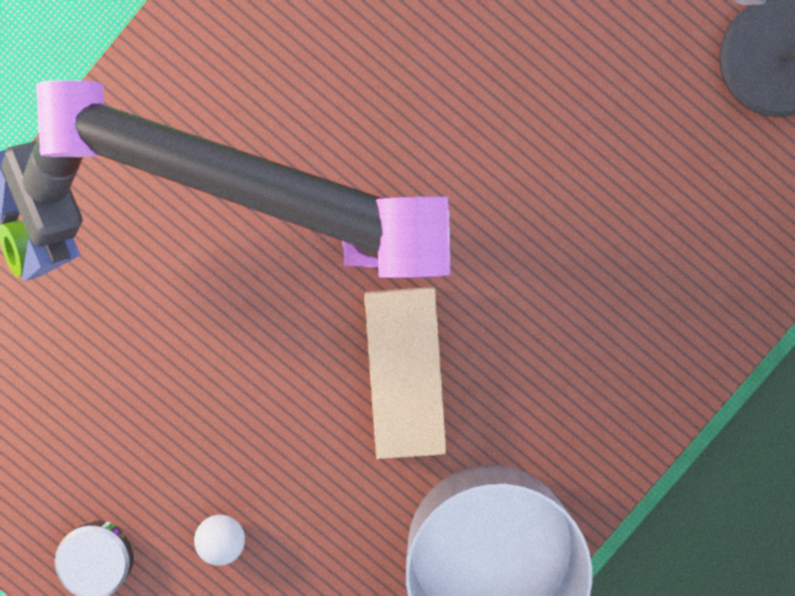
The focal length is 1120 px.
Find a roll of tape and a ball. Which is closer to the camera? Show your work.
Roll of tape: at (14, 245), depth: about 113.6 cm
Ball: at (220, 539), depth: about 126.5 cm
Compare the depths: 113.6 < 126.5
Closer to the camera: roll of tape
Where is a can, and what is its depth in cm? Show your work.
Pixel: (94, 558)
Opposite edges: (56, 558), (133, 558)
Size in the image = 133 - 56 = 77 px
Real size: about 8.8 cm
Depth = focal length * real size / size in the image = 1120 * 8.8 / 77 = 128.0 cm
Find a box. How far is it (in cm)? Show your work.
Pixel: (404, 372)
Opposite edges: (399, 289), (411, 455)
Size in the image = sqrt((411 - 399)^2 + (455 - 289)^2) = 166 px
Real size: about 19.0 cm
Depth = focal length * real size / size in the image = 1120 * 19.0 / 166 = 128.2 cm
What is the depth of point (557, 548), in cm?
131.7
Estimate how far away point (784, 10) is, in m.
1.267
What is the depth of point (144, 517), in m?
1.320
